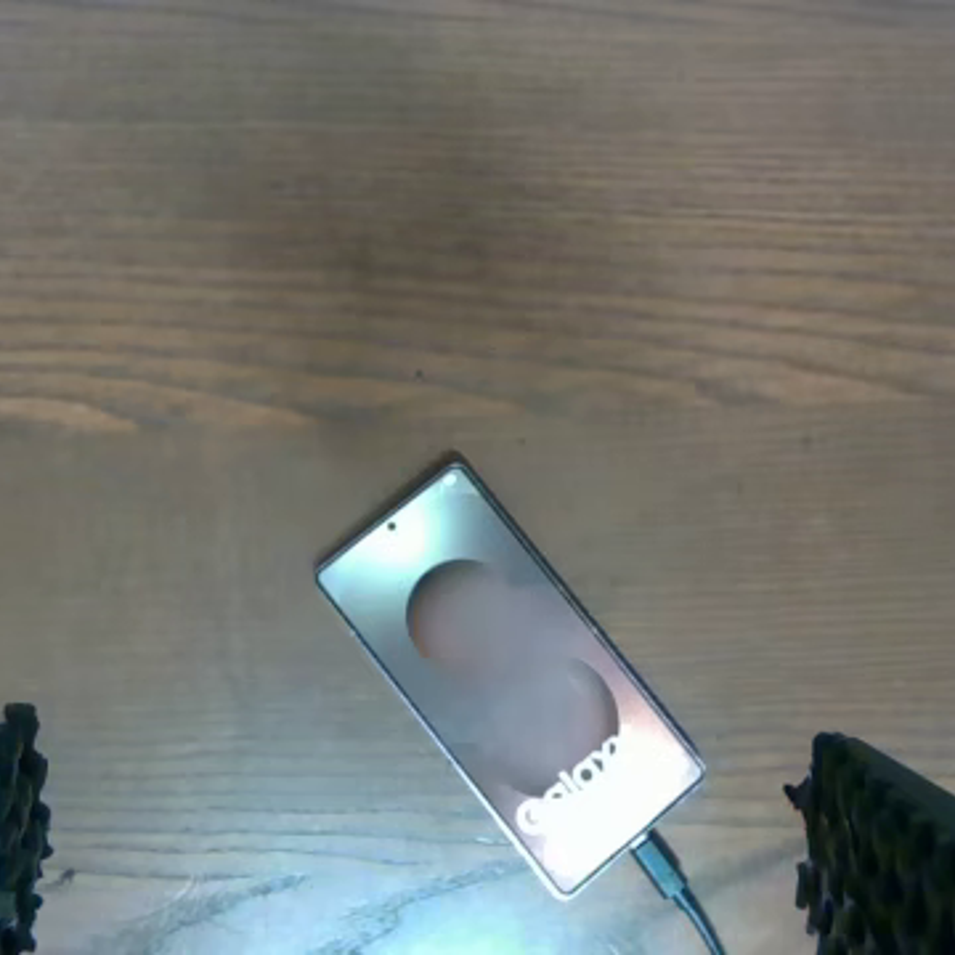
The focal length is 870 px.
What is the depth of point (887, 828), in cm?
7.9
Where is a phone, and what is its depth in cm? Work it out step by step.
Position in the image: (566, 746)
Edges: (380, 512), (638, 839)
Apparent span = √((638 - 380)² + (839 - 512)²) = 417 px
Real span ≈ 16.5 cm
Depth = focal length × real span / apparent span = 870 × 16.5 / 417 = 34.4 cm
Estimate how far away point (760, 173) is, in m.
0.402
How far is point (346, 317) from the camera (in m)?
0.376
